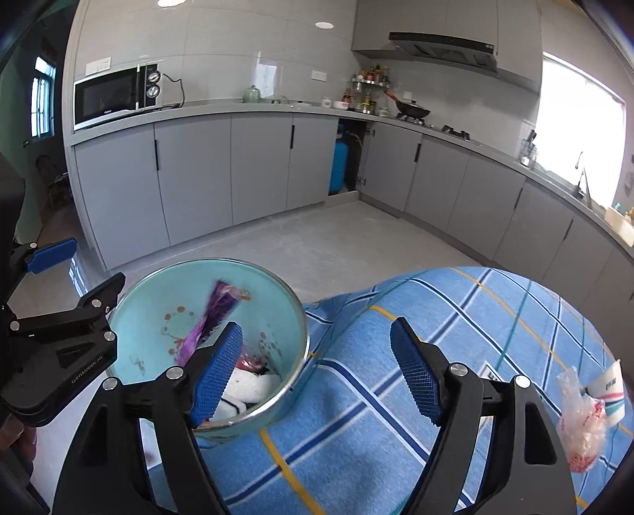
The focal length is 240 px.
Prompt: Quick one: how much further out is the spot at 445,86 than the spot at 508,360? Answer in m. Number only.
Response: 1.43

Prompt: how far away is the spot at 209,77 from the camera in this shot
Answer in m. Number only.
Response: 1.24

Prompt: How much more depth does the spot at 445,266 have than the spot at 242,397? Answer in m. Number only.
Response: 1.21

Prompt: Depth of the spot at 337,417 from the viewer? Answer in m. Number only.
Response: 0.15

